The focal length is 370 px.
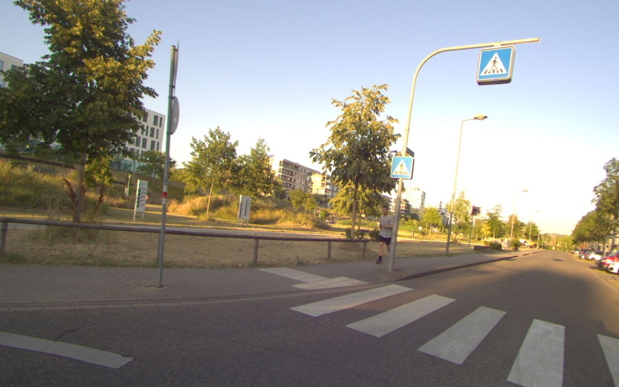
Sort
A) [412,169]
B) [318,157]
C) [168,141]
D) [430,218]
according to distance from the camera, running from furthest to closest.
[430,218] > [318,157] > [412,169] > [168,141]

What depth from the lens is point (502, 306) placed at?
813 centimetres

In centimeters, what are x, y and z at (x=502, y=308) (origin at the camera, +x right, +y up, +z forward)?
(418, -239, 779)

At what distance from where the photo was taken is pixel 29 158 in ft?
216

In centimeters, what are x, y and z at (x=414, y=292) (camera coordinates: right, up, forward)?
(241, -218, 834)

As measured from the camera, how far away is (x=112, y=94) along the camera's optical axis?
10.6 metres

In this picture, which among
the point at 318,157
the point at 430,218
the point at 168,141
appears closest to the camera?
the point at 168,141

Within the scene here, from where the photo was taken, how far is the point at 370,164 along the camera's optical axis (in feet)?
48.8

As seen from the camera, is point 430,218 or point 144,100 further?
point 430,218

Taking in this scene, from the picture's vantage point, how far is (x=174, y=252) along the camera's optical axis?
10.6m

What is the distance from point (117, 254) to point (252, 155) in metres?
27.8

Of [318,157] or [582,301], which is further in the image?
[318,157]

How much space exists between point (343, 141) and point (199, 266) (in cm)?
771

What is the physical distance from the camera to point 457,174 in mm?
19960

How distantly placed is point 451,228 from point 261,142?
22.7m

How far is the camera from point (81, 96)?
9.42m

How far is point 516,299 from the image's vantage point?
9309 mm

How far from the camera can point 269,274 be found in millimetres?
8415

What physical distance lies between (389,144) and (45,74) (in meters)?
10.7

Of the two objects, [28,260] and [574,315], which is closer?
[28,260]

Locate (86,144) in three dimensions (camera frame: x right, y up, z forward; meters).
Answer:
(-5.44, 1.15, 9.49)

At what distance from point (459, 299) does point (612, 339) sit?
9.12ft

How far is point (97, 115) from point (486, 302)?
9680mm
